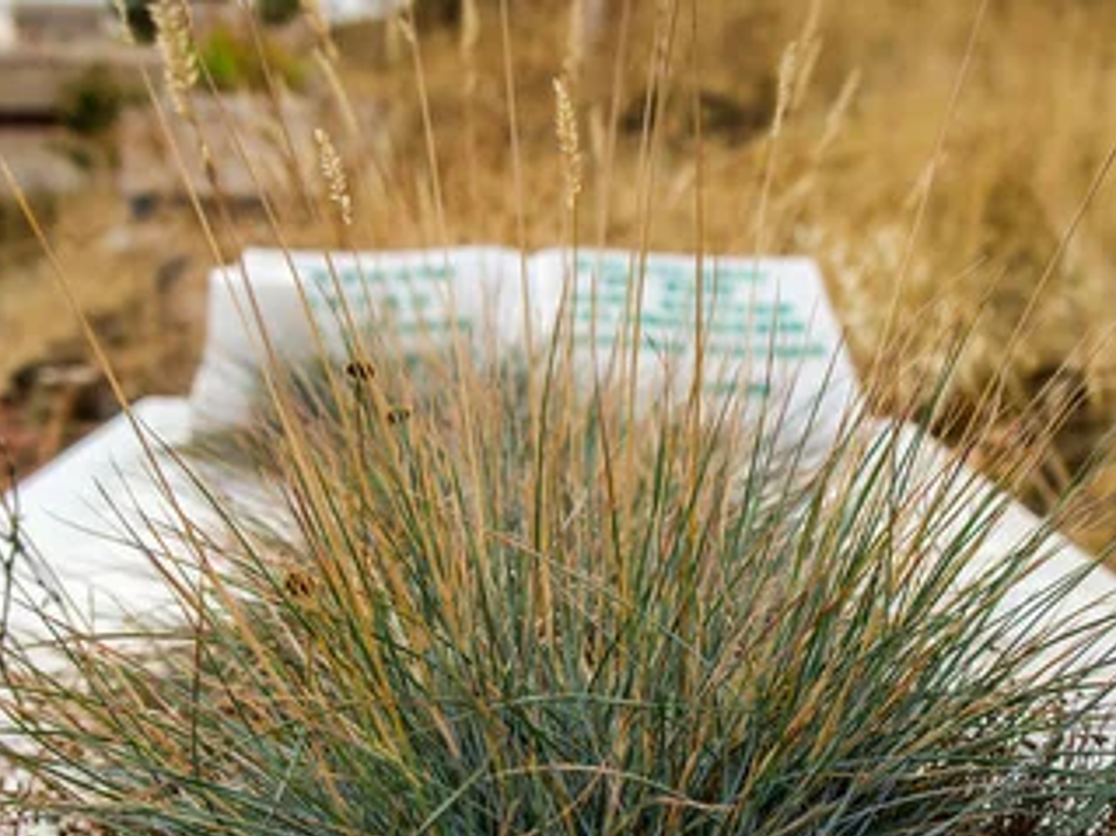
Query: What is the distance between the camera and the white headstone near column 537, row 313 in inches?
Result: 70.4
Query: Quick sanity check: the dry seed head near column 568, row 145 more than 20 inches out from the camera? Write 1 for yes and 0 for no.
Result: 1
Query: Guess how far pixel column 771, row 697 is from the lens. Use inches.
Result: 43.6
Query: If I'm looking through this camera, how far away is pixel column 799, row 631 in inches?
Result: 44.1
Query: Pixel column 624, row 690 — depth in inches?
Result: 43.7
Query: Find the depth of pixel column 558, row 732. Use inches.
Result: 43.7
